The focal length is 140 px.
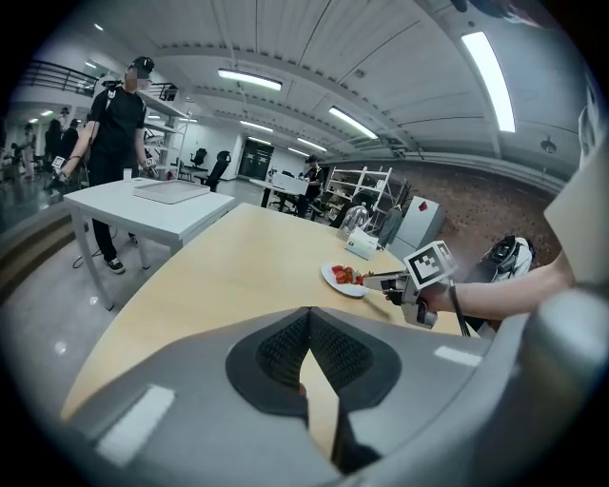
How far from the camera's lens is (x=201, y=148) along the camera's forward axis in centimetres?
436.3

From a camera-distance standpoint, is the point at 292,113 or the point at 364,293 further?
the point at 292,113

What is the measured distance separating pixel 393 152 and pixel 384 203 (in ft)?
4.333

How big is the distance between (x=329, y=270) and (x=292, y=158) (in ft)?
18.726

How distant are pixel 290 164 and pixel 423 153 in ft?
14.330

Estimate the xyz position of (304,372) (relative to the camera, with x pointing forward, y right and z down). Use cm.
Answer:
(15.9, -0.2, 18.5)

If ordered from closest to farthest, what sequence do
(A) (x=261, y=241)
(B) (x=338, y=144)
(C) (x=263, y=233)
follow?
(A) (x=261, y=241) → (C) (x=263, y=233) → (B) (x=338, y=144)

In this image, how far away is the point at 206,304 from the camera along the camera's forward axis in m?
0.200

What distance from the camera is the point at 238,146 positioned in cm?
477.1

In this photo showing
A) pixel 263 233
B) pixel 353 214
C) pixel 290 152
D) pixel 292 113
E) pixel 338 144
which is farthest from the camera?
pixel 290 152

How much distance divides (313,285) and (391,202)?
3773 mm

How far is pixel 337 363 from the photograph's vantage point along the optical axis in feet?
0.241

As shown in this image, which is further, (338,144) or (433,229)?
(338,144)

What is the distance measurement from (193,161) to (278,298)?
7.012 meters

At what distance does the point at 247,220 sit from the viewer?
598mm

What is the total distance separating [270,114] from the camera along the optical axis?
3602 mm

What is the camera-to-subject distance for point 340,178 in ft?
16.001

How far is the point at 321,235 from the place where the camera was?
2.431ft

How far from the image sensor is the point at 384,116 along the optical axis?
2.064 meters

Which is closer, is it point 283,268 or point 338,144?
point 283,268

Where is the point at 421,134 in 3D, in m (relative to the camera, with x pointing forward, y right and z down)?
(2.077, 2.370, -2.195)

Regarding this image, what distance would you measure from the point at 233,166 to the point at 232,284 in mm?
6225

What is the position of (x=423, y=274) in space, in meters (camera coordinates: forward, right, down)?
(0.209, 0.208, 0.060)
